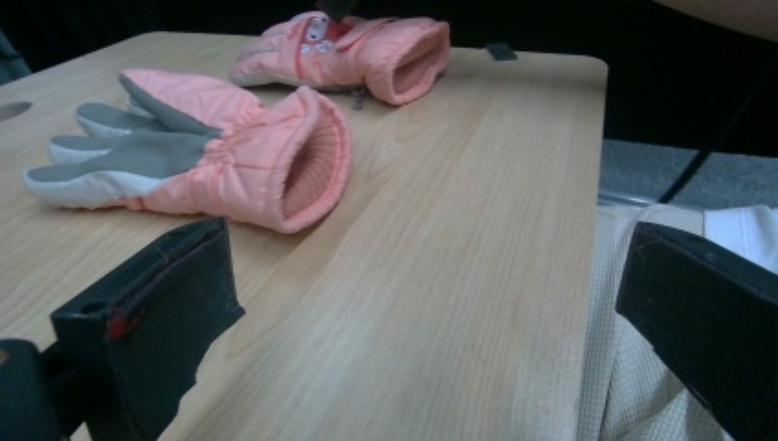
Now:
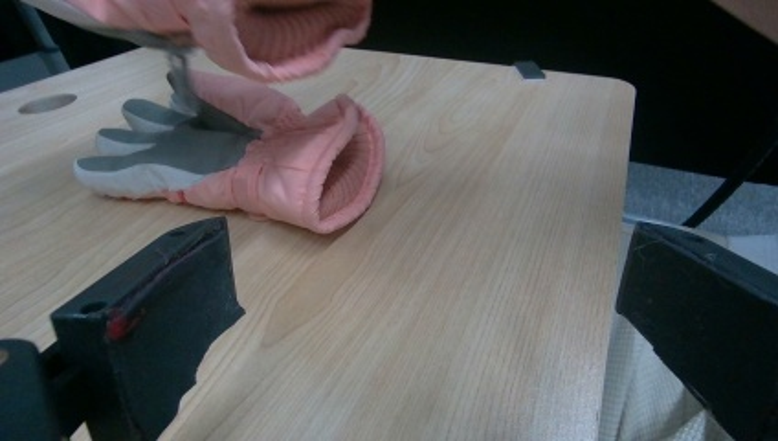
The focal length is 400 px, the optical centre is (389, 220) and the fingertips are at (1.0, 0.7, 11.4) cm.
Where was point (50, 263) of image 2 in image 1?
[1, 283]
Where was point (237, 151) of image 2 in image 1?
[196, 152]
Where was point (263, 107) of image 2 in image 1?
[222, 105]
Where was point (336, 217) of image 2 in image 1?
[303, 215]
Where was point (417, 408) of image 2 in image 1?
[391, 411]
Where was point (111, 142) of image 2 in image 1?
[63, 150]
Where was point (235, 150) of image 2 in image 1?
[194, 150]
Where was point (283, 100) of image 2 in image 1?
[242, 96]
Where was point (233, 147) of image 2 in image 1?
[193, 148]
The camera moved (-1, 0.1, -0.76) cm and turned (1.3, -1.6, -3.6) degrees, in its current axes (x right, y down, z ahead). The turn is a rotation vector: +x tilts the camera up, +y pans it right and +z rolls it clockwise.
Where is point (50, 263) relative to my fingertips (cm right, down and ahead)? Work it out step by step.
Match in image 1: (1, 283)
Lens distortion: small
Corrected for the turn = (1, 283) rotated by (-1.3, 1.6, 3.6) degrees = (18, 267)
Parallax in x = 18 − 50 = -32 px
Pixels from centre = 18 − 389 = -371 px
Depth = (focal length × move right − pixels from centre × move ahead) ÷ parallax = (400 × (-1) − (-371) × (-0.76)) ÷ (-32) = (-400 − 281.96) ÷ (-32) = -681.96 ÷ (-32) = 21.3 cm
Right of the camera ≈ -18.3 cm
Down from the camera ≈ 2.3 cm
From the fingertips = (right, down, depth) − fingertips = (-18.3, 2.3, 21.3) − (1.0, 0.7, 11.4) = (-19.3, 1.6, 9.9) cm
If I closed now, would that point be between the fingertips? no
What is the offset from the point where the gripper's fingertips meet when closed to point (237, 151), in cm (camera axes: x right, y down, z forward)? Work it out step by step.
Match in image 1: (196, 152)
Lens distortion: small
Corrected for the turn = (196, 152) rotated by (-1.3, 1.6, 3.6) degrees = (215, 151)
Parallax in x = 215 − 237 = -22 px
Pixels from centre = 215 − 389 = -174 px
Depth = (focal length × move right − pixels from centre × move ahead) ÷ parallax = (400 × (-1) − (-174) × (-0.76)) ÷ (-22) = (-400 − 132.24) ÷ (-22) = -532.24 ÷ (-22) = 24.2 cm
Right of the camera = (x − centre x) × depth ÷ focal length = (237 − 389) × 24.2 ÷ 400 = -9.2 cm
Down from the camera = (y − centre y) × depth ÷ focal length = (151 − 220) × 24.2 ÷ 400 = -4.2 cm
From the fingertips = (right, down, depth) − fingertips = (-9.2, -4.2, 24.2) − (1.0, 0.7, 11.4) = (-10.2, -4.9, 12.8) cm
If I closed now, would that point be between the fingertips? no
